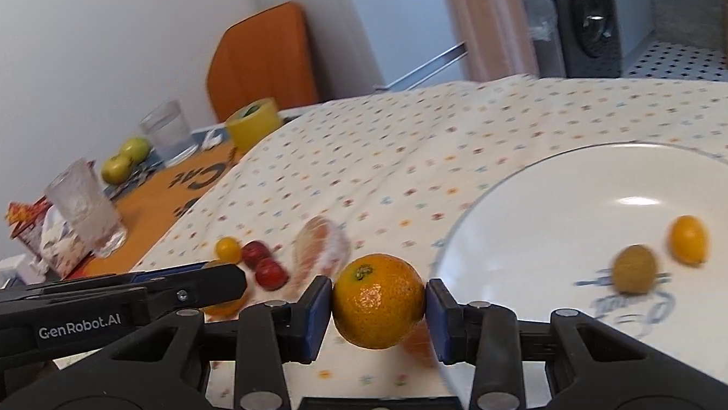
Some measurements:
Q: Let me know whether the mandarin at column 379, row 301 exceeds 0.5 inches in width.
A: yes
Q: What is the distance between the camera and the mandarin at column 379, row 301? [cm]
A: 12.2 centimeters
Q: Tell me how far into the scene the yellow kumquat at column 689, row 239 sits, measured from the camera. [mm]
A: 168 millimeters
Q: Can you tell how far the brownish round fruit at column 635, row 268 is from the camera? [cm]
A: 17.1 centimeters
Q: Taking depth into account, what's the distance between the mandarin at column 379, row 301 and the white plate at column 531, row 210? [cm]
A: 14.6 centimeters
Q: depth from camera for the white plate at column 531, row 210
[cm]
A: 23.4 centimeters
